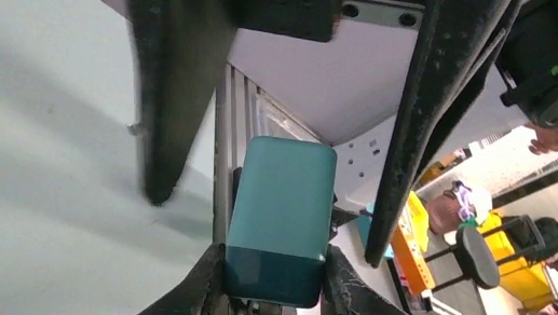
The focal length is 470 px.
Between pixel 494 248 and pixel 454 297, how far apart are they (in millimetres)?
462

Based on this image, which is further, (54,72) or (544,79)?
(54,72)

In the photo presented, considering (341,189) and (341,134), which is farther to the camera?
(341,134)

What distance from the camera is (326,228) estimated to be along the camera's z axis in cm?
12.2

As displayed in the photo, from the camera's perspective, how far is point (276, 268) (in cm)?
11.6

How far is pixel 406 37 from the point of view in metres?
0.752

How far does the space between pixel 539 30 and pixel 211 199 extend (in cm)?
38.5

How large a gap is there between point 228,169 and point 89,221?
0.233 meters

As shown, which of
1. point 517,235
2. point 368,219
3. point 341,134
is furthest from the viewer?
point 517,235

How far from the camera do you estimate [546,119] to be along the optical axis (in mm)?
371

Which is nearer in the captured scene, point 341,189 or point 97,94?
point 341,189

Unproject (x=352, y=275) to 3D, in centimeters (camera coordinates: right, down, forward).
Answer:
(1.8, 2.9, 11.1)

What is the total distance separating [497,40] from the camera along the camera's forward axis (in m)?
0.139

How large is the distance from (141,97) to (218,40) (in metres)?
0.043

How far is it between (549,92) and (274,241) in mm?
332

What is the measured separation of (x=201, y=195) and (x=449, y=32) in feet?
1.576

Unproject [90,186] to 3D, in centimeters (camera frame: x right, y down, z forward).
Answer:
(-18.1, 2.8, 44.4)

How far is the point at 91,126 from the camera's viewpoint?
484 millimetres

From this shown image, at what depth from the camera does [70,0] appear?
55.9cm

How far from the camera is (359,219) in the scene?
0.820 metres

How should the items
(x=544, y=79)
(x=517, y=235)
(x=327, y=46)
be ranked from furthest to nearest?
(x=517, y=235), (x=327, y=46), (x=544, y=79)

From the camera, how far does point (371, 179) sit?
0.462 m

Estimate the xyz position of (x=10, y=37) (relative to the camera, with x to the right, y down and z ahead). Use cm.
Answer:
(-26.2, -11.7, 46.4)
